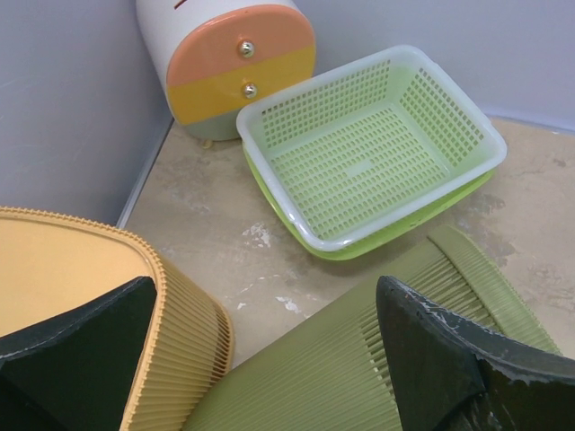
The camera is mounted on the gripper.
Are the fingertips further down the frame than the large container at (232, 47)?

yep

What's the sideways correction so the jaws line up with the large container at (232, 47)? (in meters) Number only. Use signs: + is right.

-0.063

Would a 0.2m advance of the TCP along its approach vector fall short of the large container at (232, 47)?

yep

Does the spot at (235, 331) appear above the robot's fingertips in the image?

nope

